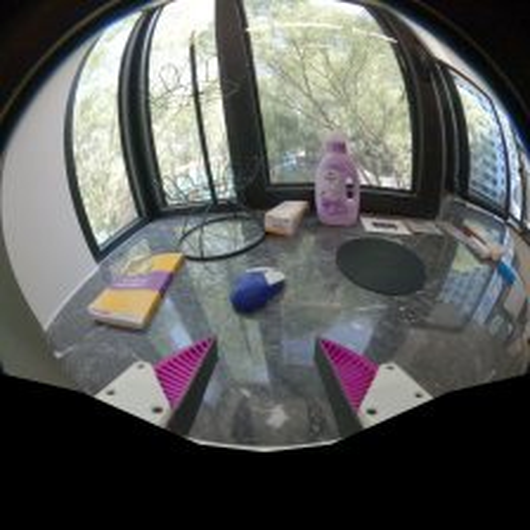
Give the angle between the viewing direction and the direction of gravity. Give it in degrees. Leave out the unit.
57
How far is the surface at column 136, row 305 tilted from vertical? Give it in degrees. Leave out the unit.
89
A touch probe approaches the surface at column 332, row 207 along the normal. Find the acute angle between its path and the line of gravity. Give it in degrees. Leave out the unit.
89
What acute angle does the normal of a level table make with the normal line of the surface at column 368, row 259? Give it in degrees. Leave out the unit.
1
